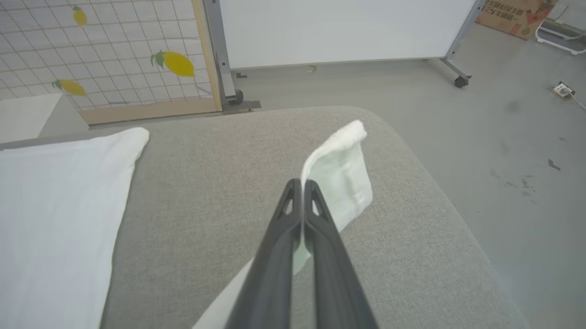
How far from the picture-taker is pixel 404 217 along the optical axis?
0.278m

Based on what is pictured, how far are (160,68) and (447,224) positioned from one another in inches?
33.08

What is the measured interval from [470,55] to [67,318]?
1.951m

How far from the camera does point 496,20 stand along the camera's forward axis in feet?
5.363

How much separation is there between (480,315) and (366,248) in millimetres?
122

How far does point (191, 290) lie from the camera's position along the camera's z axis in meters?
0.201

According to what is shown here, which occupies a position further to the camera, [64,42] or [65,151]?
[64,42]

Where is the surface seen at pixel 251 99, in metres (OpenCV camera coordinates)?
(-0.177, -0.273, 0.964)

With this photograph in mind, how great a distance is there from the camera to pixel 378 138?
14.59 inches

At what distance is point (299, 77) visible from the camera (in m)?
1.087

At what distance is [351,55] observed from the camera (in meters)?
1.031

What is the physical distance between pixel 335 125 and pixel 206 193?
22.6 cm

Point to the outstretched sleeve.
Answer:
(341,173)

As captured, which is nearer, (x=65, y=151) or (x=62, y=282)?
(x=62, y=282)

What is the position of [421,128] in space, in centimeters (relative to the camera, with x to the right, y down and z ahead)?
(53.7, -15.0, 94.7)

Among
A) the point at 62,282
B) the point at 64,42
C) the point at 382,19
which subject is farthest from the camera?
the point at 382,19

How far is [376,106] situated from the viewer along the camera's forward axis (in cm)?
100.5

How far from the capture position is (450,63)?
115.0 cm
